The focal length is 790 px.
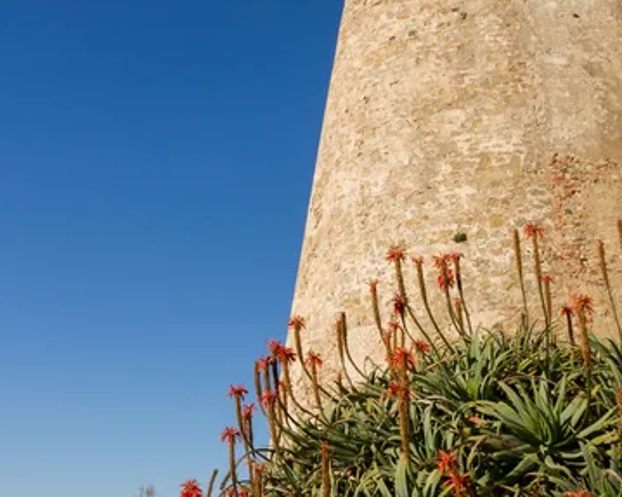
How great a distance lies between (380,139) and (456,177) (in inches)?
53.5

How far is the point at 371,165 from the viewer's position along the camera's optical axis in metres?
11.3

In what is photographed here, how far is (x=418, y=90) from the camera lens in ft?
37.2

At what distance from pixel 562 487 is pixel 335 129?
350 inches

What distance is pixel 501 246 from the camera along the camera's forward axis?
1009cm

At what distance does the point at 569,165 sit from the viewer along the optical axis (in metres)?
10.3

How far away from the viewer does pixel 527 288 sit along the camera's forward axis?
9.82 meters

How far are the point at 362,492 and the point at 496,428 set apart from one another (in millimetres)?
876

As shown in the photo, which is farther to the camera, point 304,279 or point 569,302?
point 304,279

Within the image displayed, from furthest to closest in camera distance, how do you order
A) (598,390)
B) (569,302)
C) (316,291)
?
(316,291)
(569,302)
(598,390)

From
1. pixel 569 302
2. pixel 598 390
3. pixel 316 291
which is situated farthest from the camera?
pixel 316 291

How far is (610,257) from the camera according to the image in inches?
386

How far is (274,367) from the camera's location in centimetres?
531

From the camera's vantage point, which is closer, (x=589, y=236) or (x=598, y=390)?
(x=598, y=390)

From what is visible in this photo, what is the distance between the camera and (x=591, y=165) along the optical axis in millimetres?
10269

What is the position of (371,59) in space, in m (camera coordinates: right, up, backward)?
(0.94, 2.90, -12.09)

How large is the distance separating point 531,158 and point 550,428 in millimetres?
6695

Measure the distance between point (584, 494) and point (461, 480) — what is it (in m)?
0.54

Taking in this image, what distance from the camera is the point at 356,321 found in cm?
1058

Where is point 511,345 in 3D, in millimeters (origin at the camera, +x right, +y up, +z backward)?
(1448, -700, -5569)

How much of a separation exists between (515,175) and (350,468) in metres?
6.44

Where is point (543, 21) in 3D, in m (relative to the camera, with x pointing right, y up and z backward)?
(3.35, 3.29, -11.17)

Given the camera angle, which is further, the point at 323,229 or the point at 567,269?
the point at 323,229
